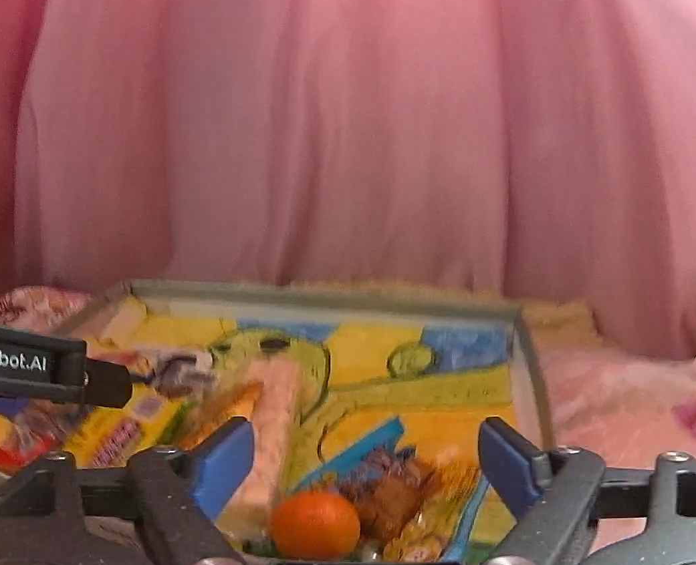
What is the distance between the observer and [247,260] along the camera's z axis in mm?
578

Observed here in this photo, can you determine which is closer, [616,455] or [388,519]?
[388,519]

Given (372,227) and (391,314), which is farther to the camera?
(372,227)

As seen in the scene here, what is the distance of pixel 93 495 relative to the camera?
0.08m

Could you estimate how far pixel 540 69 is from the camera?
1.448 ft

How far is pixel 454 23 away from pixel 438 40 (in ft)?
0.08

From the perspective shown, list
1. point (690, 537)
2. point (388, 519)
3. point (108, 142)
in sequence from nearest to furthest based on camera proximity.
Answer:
point (690, 537) < point (388, 519) < point (108, 142)

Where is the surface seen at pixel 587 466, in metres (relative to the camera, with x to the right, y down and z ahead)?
(0.045, 0.034, 0.081)

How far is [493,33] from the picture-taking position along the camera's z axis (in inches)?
16.24

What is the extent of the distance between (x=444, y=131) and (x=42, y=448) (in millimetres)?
423

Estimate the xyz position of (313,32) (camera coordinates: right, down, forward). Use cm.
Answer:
(-3.6, -25.0, 45.3)

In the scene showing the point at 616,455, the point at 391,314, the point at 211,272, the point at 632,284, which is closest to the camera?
the point at 616,455

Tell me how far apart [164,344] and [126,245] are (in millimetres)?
225

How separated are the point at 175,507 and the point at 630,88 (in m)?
0.47

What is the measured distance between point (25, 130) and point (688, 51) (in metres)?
0.64

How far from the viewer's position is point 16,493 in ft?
0.22

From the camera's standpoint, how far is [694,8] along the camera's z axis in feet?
0.85

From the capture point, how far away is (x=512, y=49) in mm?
431

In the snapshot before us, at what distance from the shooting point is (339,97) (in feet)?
1.55

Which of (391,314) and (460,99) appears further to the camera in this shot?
(460,99)

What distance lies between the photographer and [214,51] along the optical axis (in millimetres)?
506

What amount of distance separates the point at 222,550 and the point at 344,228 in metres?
0.49

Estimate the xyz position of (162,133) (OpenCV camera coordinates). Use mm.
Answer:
(-216, -175, 537)
